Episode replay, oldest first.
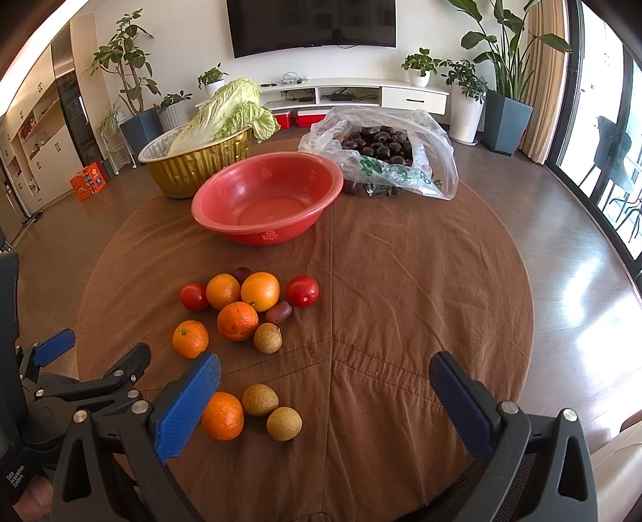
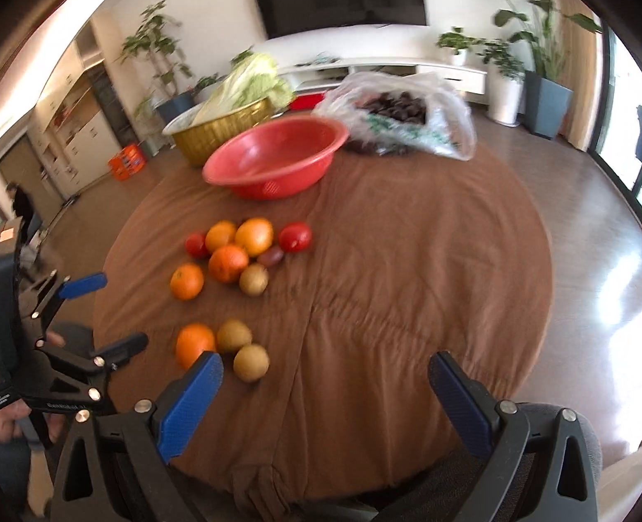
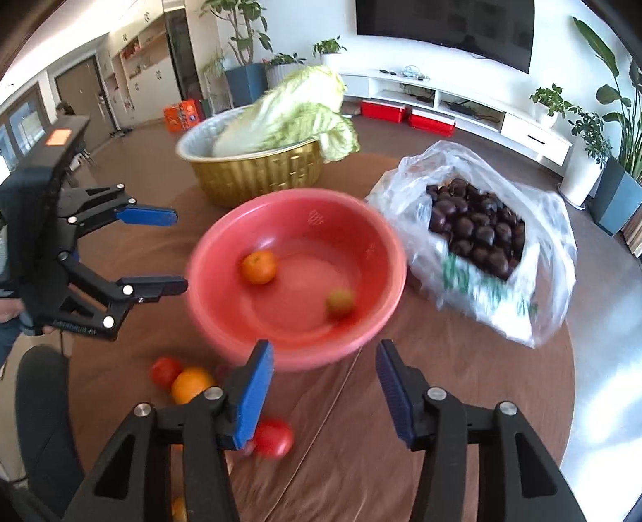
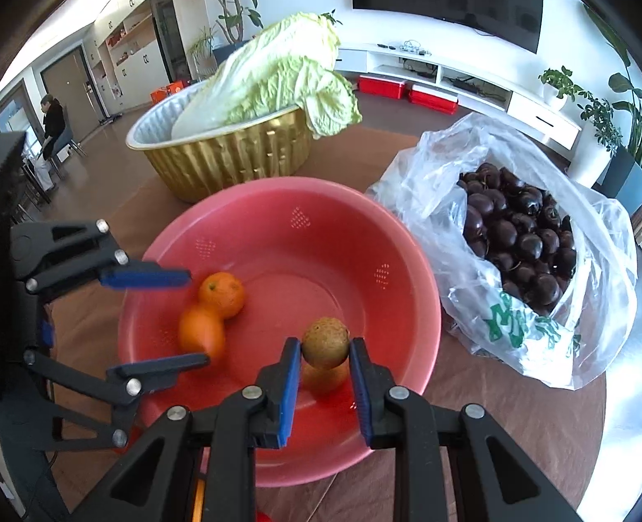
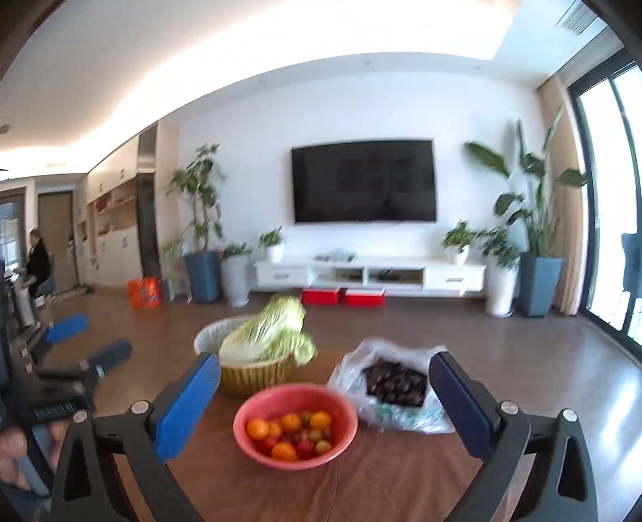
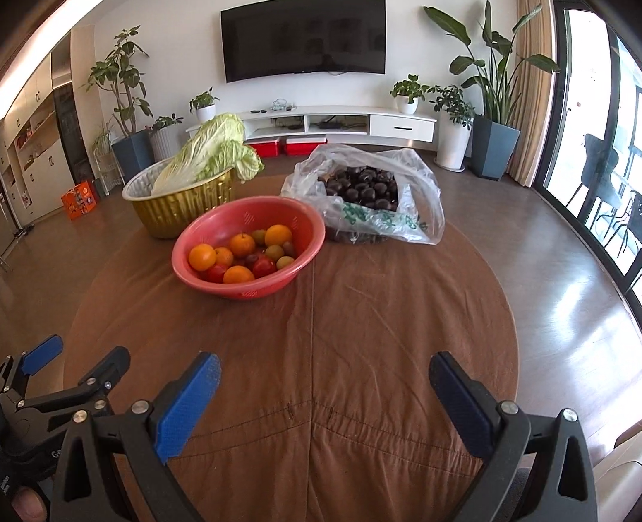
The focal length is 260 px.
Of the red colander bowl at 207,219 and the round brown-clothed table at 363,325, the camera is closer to the round brown-clothed table.
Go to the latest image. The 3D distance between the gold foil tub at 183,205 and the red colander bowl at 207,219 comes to sixty-six millimetres.
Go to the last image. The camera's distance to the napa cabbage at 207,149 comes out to three hundred sixty-one millimetres.
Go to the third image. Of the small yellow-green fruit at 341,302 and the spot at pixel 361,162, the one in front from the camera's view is the small yellow-green fruit at 341,302.
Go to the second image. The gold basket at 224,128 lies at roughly three hundred eighty-two millimetres from the camera.
